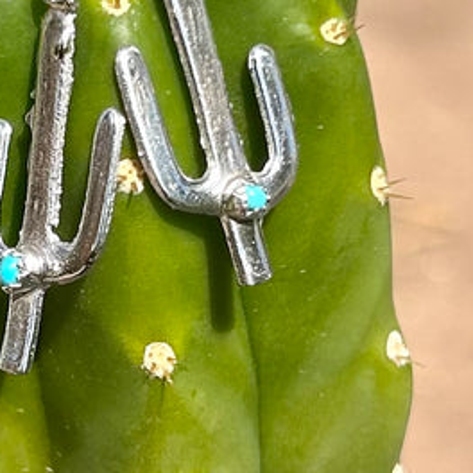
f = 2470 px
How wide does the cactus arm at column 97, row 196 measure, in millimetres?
2 millimeters

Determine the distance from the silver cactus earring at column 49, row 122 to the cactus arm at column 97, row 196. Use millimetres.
7 millimeters

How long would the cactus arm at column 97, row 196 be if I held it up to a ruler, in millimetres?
14 millimeters

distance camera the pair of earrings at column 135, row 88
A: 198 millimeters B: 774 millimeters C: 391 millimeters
A

